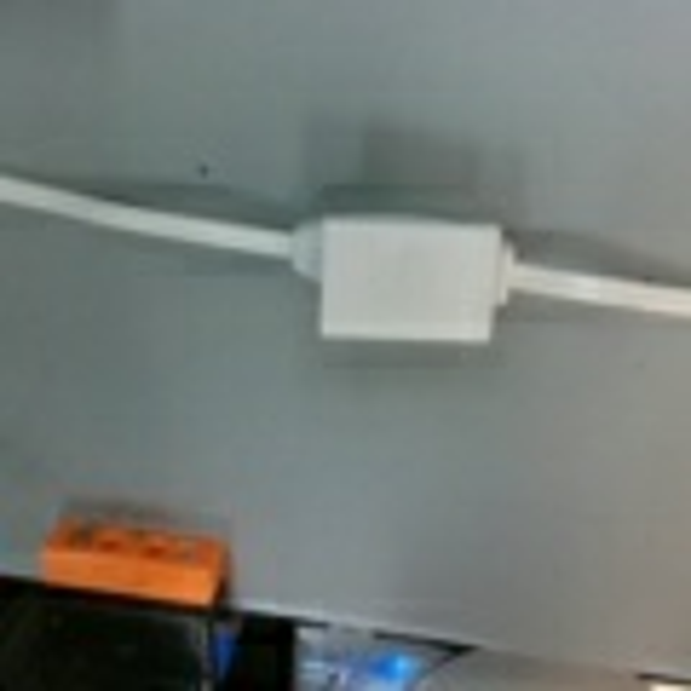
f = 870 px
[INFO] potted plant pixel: can't see any potted plant
[INFO] the surface at 359,572 observed depth: 289mm
[INFO] adapter (x, y): 411,279
